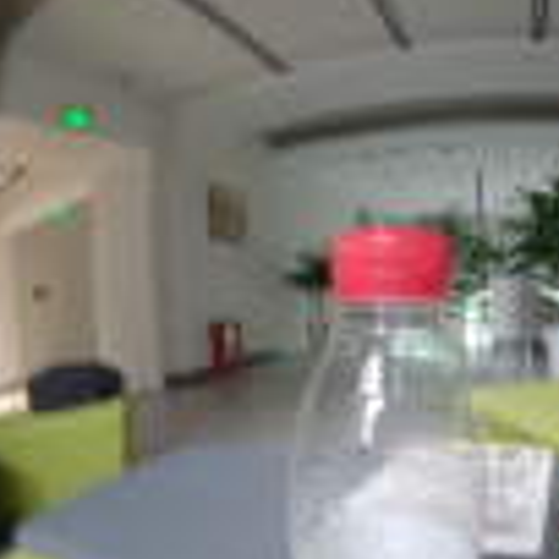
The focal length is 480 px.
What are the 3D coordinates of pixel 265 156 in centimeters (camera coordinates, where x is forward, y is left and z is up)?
(675.4, 25.5, 178.5)

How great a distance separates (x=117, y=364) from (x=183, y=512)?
463.4 centimetres

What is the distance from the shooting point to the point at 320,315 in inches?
284.07

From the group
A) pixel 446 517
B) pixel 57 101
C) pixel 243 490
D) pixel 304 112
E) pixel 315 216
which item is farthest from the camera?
pixel 315 216

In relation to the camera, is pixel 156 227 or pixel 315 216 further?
pixel 315 216

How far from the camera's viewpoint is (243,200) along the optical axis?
623.6 centimetres

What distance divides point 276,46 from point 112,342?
335.7 centimetres

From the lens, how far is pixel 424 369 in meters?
0.102

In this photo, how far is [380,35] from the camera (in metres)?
3.888

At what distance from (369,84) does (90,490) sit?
4991mm

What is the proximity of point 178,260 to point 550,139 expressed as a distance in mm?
5219

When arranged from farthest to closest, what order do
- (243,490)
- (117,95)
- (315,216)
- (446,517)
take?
(315,216), (117,95), (243,490), (446,517)

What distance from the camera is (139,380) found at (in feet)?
15.732

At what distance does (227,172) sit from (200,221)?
0.875 metres

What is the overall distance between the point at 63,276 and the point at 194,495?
24.688 feet

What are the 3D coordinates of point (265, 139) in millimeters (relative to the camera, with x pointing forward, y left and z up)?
(6781, 271, 2047)

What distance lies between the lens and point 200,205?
5468mm

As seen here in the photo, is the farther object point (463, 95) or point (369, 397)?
point (463, 95)

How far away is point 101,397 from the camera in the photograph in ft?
5.461

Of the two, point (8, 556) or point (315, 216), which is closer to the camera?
point (8, 556)

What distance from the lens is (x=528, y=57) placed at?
12.471ft

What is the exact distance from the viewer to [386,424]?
3.87 inches

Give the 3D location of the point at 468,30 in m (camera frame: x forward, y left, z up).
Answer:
(3.622, -1.463, 2.352)
